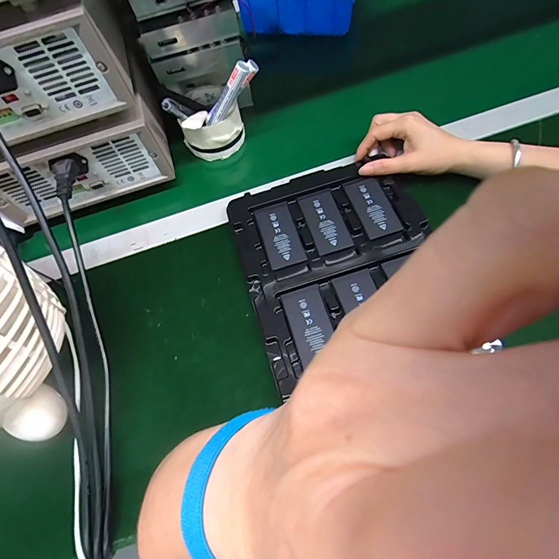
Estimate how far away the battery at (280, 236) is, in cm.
39.1
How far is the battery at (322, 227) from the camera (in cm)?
39.2
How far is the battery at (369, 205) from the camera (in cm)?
39.4
